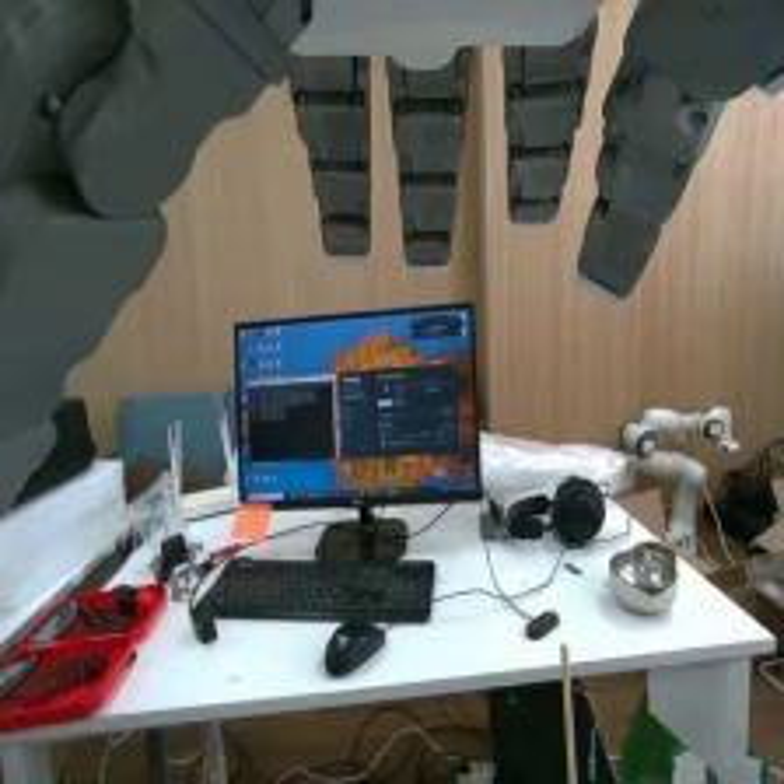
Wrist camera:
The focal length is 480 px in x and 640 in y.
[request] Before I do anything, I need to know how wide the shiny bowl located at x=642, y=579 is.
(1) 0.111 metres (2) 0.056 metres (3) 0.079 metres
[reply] (1)
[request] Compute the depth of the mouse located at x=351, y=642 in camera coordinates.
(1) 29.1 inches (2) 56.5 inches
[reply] (1)
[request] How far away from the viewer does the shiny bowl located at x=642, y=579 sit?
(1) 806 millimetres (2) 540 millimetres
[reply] (1)
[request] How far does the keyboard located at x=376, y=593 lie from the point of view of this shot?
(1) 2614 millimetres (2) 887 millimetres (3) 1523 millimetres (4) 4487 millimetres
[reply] (2)
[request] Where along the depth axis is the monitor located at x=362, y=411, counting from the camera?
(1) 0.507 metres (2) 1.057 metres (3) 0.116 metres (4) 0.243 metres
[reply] (2)
